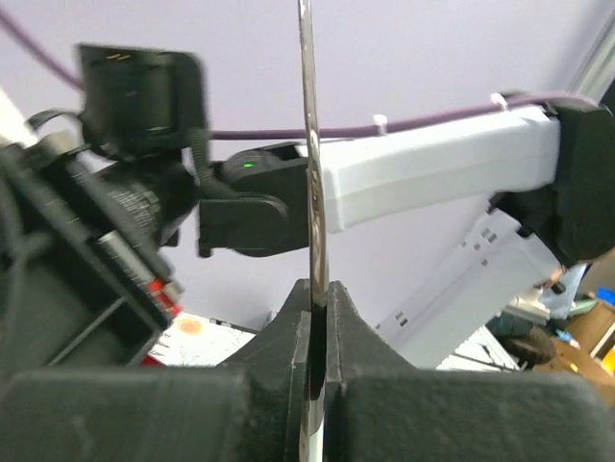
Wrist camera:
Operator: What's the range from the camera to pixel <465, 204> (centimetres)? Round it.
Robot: 68 cm
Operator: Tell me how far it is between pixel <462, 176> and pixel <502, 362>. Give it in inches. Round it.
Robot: 32 in
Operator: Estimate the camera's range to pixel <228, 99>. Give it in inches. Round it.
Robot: 23 in
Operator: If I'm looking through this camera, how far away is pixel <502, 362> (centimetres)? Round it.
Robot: 94 cm
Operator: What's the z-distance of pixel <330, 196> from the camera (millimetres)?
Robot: 271 mm
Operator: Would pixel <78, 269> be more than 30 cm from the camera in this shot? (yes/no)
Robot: no
